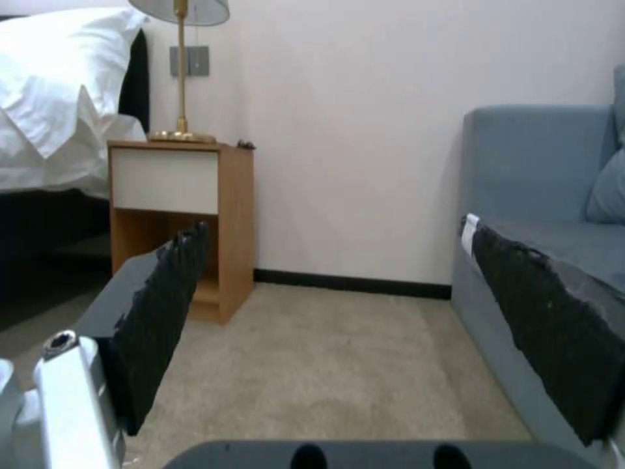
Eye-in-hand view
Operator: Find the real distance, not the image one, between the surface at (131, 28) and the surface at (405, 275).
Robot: 4.5 ft
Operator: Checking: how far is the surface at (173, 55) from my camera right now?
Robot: 4.5 ft
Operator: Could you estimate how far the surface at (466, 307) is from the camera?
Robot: 3.5 ft
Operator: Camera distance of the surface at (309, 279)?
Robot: 4.5 ft
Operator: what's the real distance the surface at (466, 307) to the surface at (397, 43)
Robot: 2.6 ft
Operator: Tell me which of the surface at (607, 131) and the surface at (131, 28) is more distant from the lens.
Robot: the surface at (131, 28)
